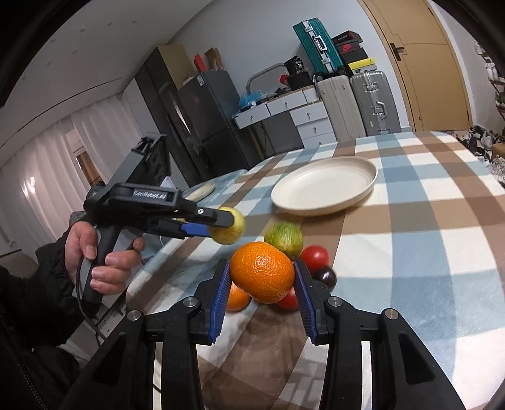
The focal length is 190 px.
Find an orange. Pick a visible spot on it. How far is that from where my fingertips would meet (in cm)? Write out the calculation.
Where the fingertips would meet: at (262, 272), depth ≈ 12.9 cm
Orange: at (261, 272), depth ≈ 10.3 cm
Ahead = object depth − fingertip depth = 10.3 − 12.9 = -2.6 cm
Right of the fingertips ≈ -0.1 cm
Down from the fingertips ≈ -0.7 cm
Straight-line distance = √(ahead² + right² + down²) = √((-2.6)² + (-0.1)² + (-0.7)²) = 2.7 cm
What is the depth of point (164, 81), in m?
1.955
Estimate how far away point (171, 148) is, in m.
2.704
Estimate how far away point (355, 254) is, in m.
0.193
